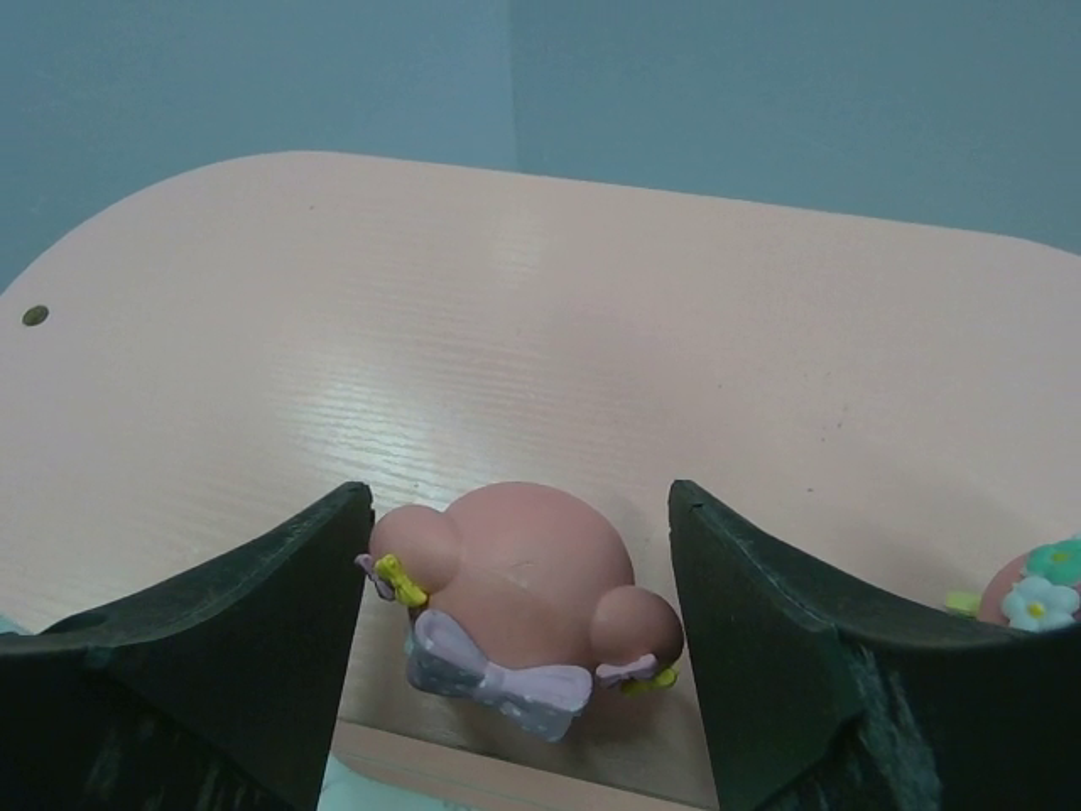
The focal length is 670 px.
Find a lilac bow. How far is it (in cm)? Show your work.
Location: (537, 688)
Endpoints: (414, 643), (581, 711)
Apparent size = sqrt((581 - 414)**2 + (711 - 643)**2) = 180 px
Physical size ~ 3.0 cm
Depth = focal length * physical size / apparent size = 670 * 3.0 / 180 = 11.2 cm
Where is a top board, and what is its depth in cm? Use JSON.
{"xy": [593, 338], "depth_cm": 19.8}
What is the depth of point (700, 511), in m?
0.121
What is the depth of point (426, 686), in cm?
11.3
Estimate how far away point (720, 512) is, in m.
0.119
